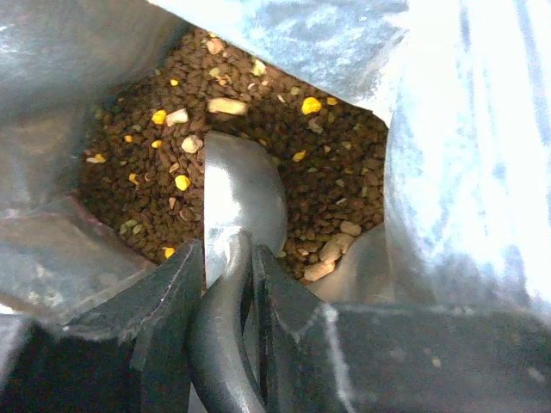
Tell me the distance from the viewpoint to the grey metal scoop near (241, 194). (in metres) Answer in JSON. -> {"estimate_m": 0.168}
Tell me the distance from the viewpoint to the pet food near (327, 163). (in metres) Answer in JSON. -> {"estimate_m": 0.253}
Tell me the distance from the viewpoint to pixel (12, 283). (in metres) Answer in JSON. -> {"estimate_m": 0.165}
Tell me the distance from the viewpoint to pixel (351, 195). (in metres) Answer in JSON. -> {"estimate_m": 0.250}
Tell me the distance from the viewpoint to pixel (91, 319). (in metres) Answer in JSON. -> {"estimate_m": 0.069}
Tell me the distance from the viewpoint to pixel (318, 273). (in metres) Answer in JSON. -> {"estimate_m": 0.253}
Depth-wise, pixel (353, 151) or pixel (6, 226): which comes first? Answer in JSON. -> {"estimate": "pixel (6, 226)"}
What depth does the camera see pixel (88, 81) at (metres)? Answer in JSON. -> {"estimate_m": 0.220}
